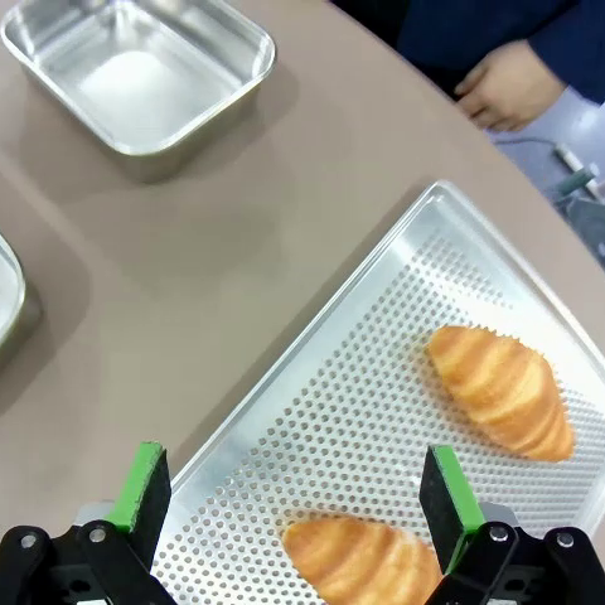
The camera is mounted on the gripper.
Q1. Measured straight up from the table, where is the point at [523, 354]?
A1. 44mm

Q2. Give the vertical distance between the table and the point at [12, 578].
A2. 201mm

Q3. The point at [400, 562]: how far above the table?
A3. 43mm

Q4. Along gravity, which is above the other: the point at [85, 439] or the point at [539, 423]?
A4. The point at [539, 423]

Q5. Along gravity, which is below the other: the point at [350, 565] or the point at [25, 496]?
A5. The point at [25, 496]

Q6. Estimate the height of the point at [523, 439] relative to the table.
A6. 35mm

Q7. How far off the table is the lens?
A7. 284mm

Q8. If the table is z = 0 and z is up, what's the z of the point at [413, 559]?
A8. 41mm

